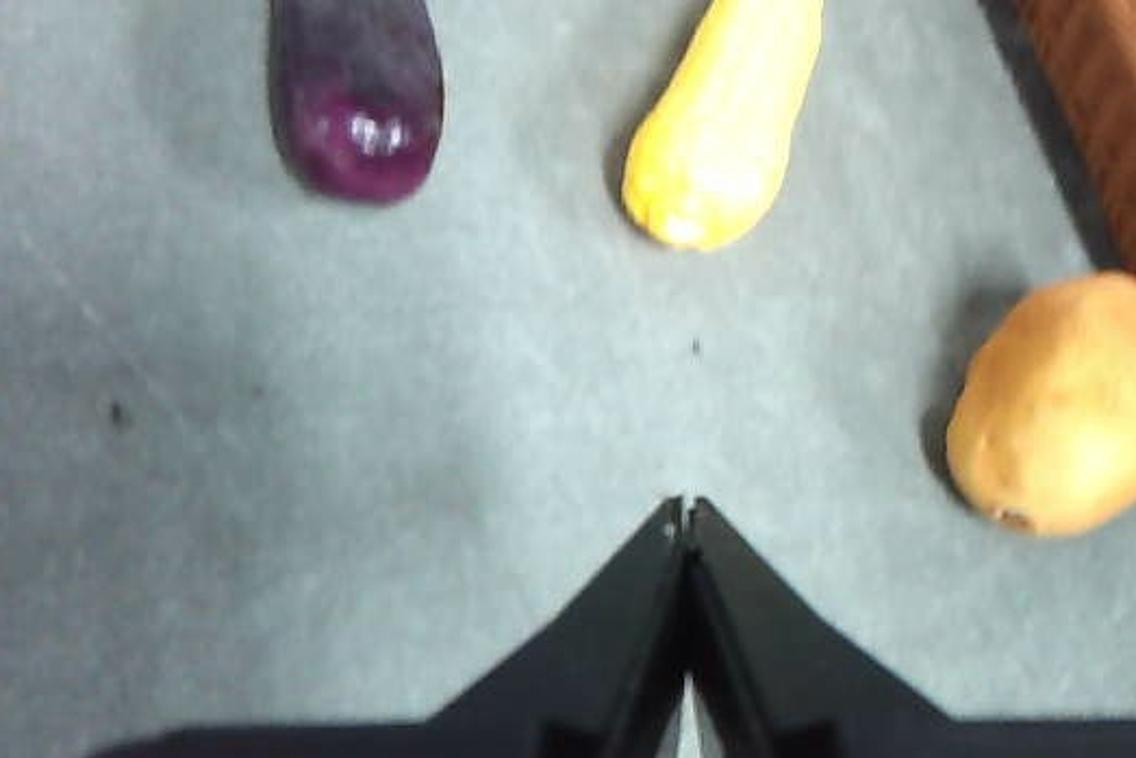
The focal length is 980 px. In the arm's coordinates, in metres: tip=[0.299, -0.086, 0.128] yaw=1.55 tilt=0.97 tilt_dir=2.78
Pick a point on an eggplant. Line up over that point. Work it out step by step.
Eggplant: pixel (346, 16)
Where the gripper would land: (464, 686)
Error right in the picture ~ -0.057 m
Error up in the picture ~ 0.142 m
Picture right, in the arm's axes = (cos(yaw), sin(yaw)) = (cos(1.55), sin(1.55)) = (0.021, 1.000)
Picture up, in the arm's axes = (-sin(yaw), cos(yaw)) = (-1.000, 0.021)
Move = error right * picture right + error up * picture up = -0.057 * (0.021, 1.000) + 0.142 * (-1.000, 0.021) = (-0.143, -0.054) m
New position = tip + move = (0.299, -0.086) + (-0.143, -0.054) = (0.156, -0.140) m
Length of the move = sqrt((-0.143)**2 + (-0.054)**2) = 0.153 m
Lined up before the move (within 0.02 m)? 0.153 >= 0.02, so no
